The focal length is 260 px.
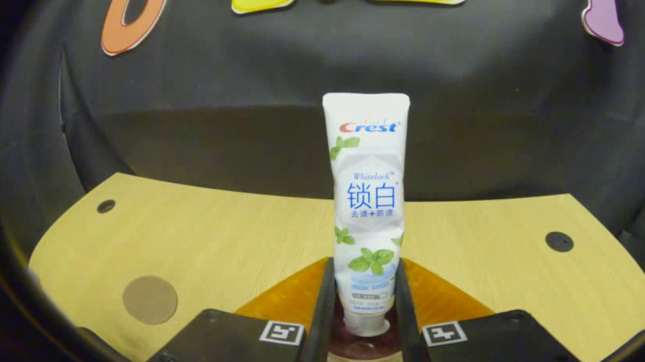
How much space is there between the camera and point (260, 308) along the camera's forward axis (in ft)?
0.304

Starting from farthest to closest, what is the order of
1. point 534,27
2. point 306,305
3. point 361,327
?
1. point 534,27
2. point 361,327
3. point 306,305

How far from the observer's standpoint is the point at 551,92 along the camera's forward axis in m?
0.270

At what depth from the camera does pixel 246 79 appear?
38.8 centimetres

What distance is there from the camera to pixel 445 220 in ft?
1.161

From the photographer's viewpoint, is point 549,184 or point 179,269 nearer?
point 179,269

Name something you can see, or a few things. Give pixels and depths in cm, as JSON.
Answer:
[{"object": "toothpaste", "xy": [366, 211], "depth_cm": 11.5}]

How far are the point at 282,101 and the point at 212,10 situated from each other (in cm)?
25.1

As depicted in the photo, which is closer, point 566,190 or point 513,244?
point 513,244

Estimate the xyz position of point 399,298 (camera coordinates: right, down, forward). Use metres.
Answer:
(0.034, 0.063, 0.105)

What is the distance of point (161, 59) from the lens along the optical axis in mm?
397

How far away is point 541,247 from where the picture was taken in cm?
25.5

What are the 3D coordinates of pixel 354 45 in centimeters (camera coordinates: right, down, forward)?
(4.0, -22.2, 32.5)

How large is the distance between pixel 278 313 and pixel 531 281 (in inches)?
11.87

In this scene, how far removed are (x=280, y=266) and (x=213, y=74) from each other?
370mm

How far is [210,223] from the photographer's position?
0.390 m

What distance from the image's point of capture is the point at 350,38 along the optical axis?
321 mm

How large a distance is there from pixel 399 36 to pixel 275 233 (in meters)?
0.369
